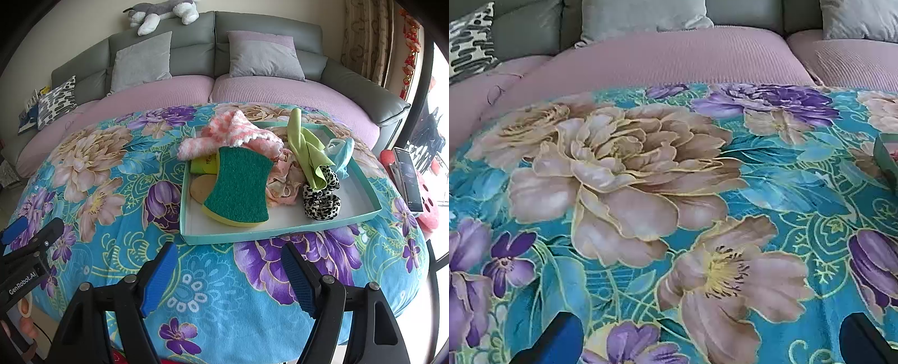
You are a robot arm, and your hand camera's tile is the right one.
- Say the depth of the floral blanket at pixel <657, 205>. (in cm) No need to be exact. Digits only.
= 31
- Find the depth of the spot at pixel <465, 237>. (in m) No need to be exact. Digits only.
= 0.30
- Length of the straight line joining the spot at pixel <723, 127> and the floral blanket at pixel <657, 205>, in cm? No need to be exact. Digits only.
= 15
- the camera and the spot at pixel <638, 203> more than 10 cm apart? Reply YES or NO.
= YES
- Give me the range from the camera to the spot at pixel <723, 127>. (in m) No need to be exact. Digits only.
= 0.40
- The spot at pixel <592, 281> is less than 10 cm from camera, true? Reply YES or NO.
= NO
